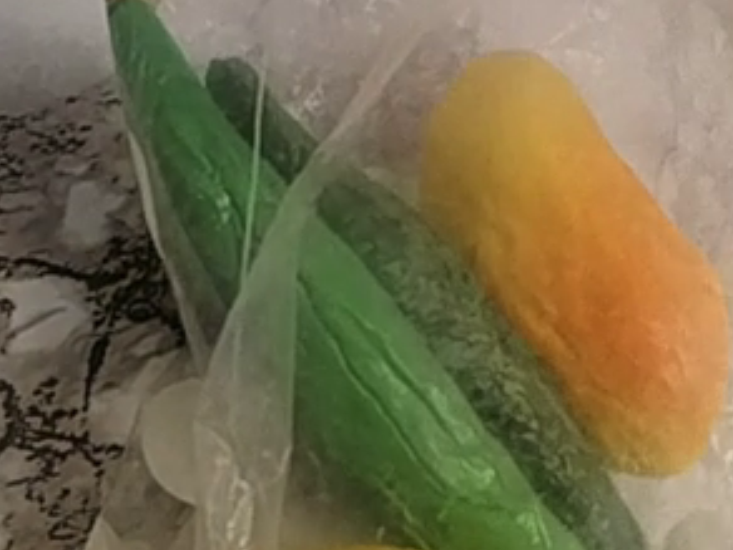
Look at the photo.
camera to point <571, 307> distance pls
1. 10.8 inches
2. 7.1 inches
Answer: 2
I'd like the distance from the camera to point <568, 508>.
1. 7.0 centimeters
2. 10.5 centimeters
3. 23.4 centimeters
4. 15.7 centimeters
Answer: 4
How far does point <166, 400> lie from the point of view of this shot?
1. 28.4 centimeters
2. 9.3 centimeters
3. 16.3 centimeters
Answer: 3
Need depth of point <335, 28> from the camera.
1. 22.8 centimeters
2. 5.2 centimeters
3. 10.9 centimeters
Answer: 1
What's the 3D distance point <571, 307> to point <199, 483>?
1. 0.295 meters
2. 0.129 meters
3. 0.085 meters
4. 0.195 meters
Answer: 3
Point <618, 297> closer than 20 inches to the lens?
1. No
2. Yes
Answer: 2
